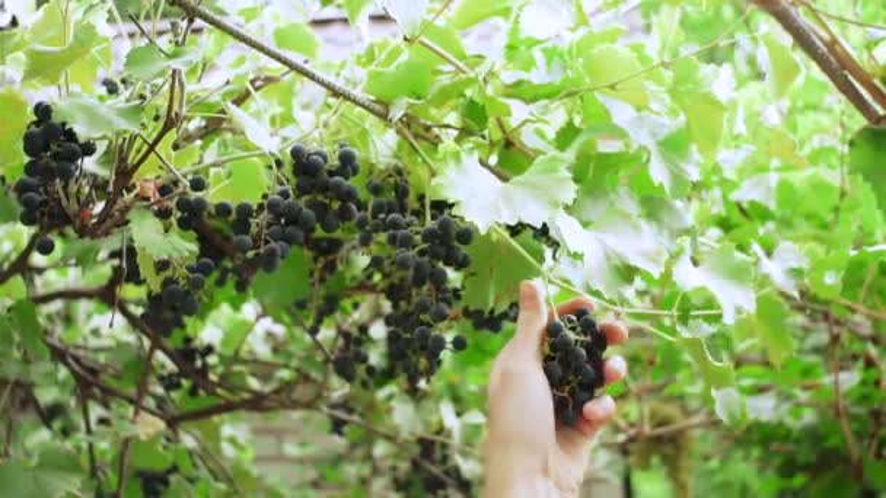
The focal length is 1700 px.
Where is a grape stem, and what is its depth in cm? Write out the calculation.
Pixel: (595, 299)
Edges: (493, 232), (717, 313)
Span in the image = √((717 − 493)² + (313 − 232)²) = 238 px
Actual span ≈ 18.7 cm
Distance from the camera = focal length × actual span / span in the image = 1700 × 18.7 / 238 = 133.6 cm
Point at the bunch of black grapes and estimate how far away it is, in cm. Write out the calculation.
Pixel: (411, 275)
Edges: (400, 168), (414, 386)
Span in the image = √((414 − 400)² + (386 − 168)²) = 218 px
Actual span ≈ 18.3 cm
Distance from the camera = focal length × actual span / span in the image = 1700 × 18.3 / 218 = 142.7 cm
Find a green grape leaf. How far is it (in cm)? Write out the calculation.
Pixel: (510, 194)
Edges: (439, 191), (576, 188)
Span in the image = √((576 − 439)² + (191 − 188)²) = 137 px
Actual span ≈ 10.1 cm
Distance from the camera = focal length × actual span / span in the image = 1700 × 10.1 / 137 = 125.3 cm
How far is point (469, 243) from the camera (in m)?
1.35
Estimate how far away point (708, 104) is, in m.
1.44
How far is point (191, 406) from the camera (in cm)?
184.9
